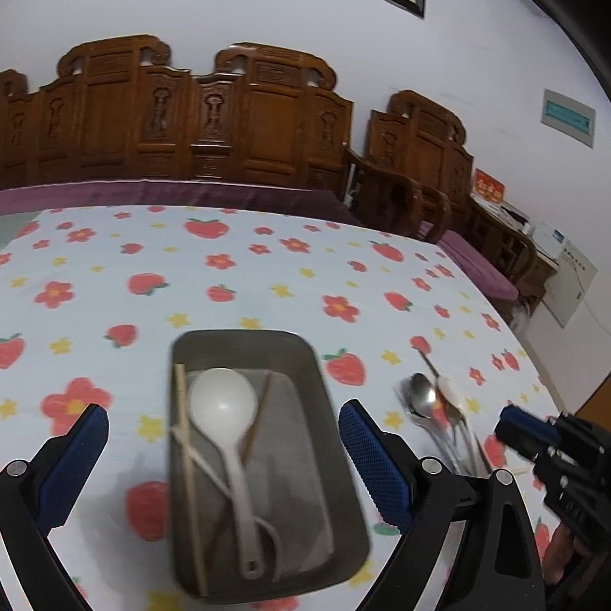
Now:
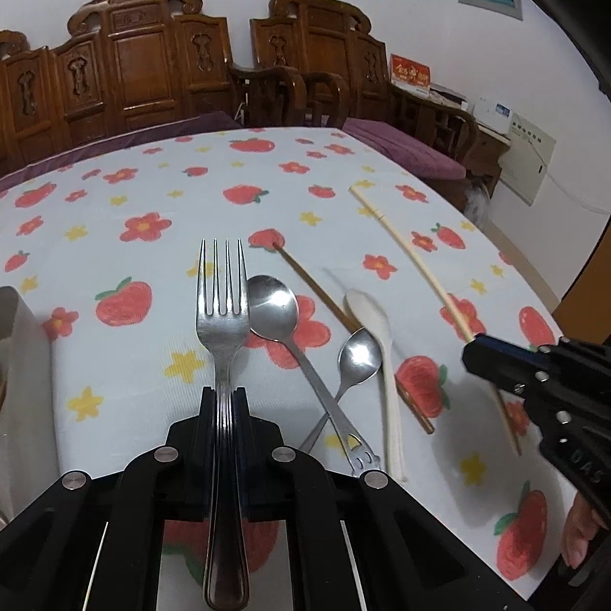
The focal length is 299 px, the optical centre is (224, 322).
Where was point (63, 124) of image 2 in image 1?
[186, 153]
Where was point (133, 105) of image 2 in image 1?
[256, 159]
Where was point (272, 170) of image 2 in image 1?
[408, 283]
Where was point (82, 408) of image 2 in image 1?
hidden
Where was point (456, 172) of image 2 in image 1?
[511, 294]
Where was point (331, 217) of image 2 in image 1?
[450, 335]
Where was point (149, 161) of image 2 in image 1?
[315, 240]
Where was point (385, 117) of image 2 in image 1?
[459, 227]
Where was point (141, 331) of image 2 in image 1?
[364, 392]
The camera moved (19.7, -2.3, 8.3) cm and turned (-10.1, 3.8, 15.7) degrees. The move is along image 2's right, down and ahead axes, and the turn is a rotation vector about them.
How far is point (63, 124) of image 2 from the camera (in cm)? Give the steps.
In image 1: (186, 153)
Lens distortion: too large to triangulate
Estimated depth ~ 83.3 cm
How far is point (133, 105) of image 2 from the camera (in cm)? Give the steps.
In image 1: (256, 159)
Lens distortion: too large to triangulate
Estimated depth ~ 87.0 cm
